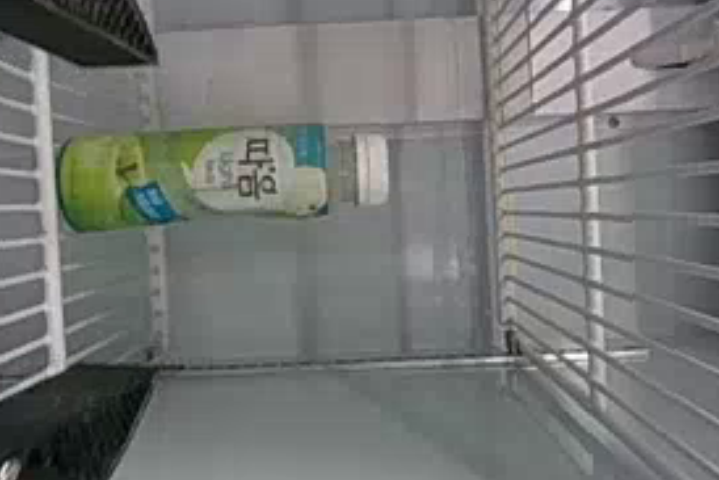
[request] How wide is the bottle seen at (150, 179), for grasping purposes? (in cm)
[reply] 4.6 cm.
